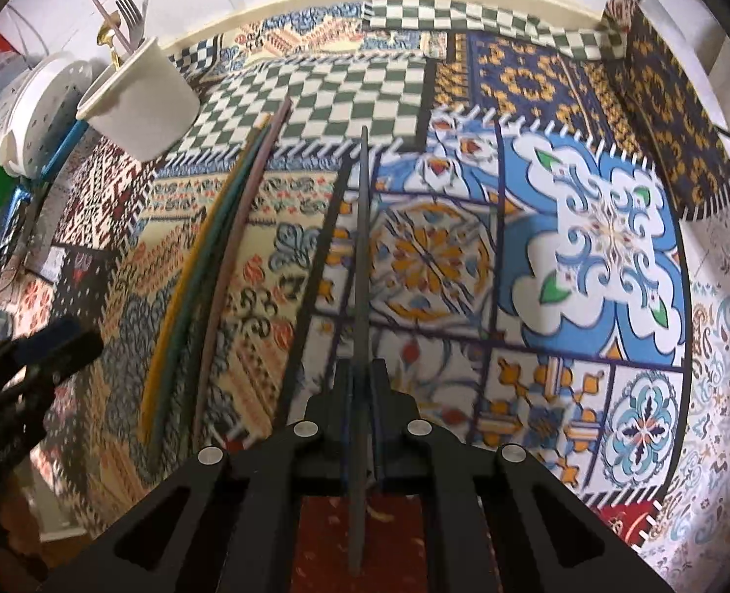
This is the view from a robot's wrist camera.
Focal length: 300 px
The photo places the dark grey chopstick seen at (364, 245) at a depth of 140 millimeters.
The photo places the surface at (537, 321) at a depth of 119 millimeters.
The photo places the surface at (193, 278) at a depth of 152 millimeters.
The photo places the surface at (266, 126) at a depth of 178 millimeters.
